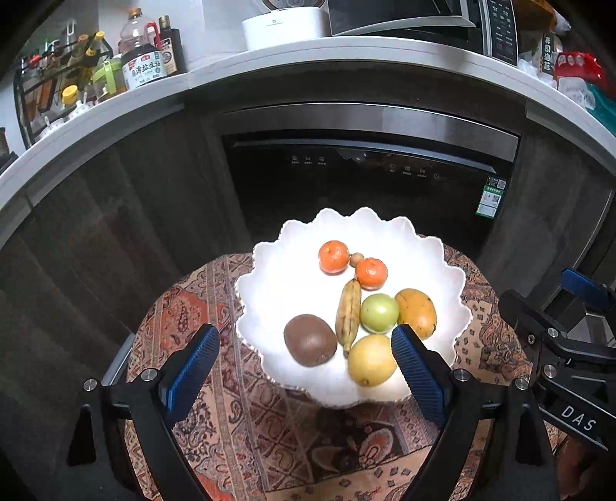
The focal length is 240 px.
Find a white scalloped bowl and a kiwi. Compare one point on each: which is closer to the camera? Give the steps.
White scalloped bowl: at (285, 284), depth ≈ 33.2 cm
Kiwi: at (311, 341), depth ≈ 24.1 cm
Depths: 24.1 < 33.2
Closer to the camera: kiwi
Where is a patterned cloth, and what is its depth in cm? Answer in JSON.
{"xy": [255, 441], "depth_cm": 20.7}
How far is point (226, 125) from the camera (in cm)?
42.4
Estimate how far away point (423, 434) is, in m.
0.188
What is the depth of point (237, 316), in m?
0.331
